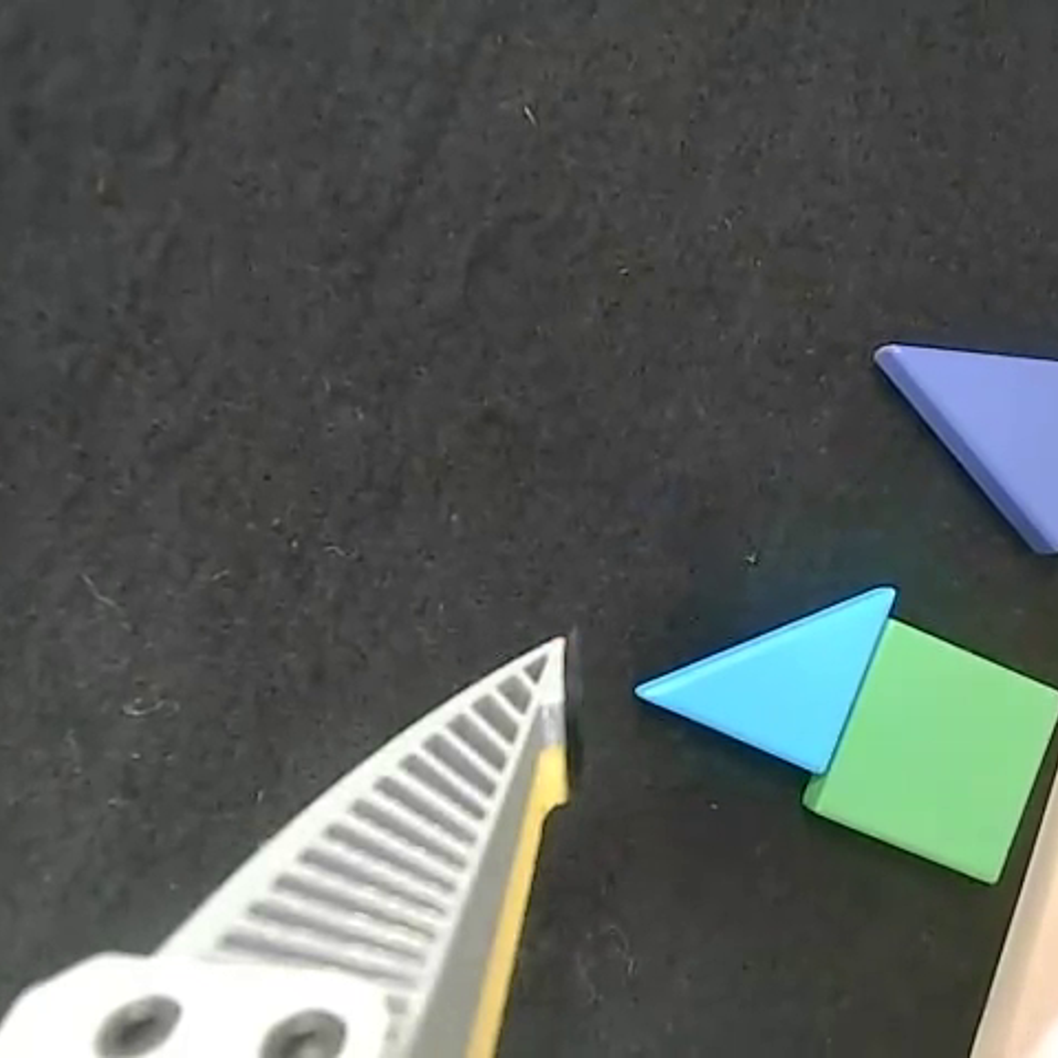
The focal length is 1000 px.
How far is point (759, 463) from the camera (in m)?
0.174
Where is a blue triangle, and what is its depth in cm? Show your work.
Position in the image: (1054, 439)
Edge pixels: (1033, 544), (1052, 362)
Span in the image = √((1052 - 1033)² + (544 - 362)²) = 183 px
Physical span ≈ 3.2 cm
Depth = focal length · physical span / span in the image = 1000 · 3.2 / 183 = 17.5 cm
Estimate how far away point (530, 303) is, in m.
0.169
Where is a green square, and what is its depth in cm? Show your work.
Position in the image: (935, 761)
Edge pixels: (898, 844), (975, 655)
Span in the image = √((975 - 898)² + (844 - 655)²) = 204 px
Physical span ≈ 3.4 cm
Depth = focal length · physical span / span in the image = 1000 · 3.4 / 204 = 16.7 cm
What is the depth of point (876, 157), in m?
0.179
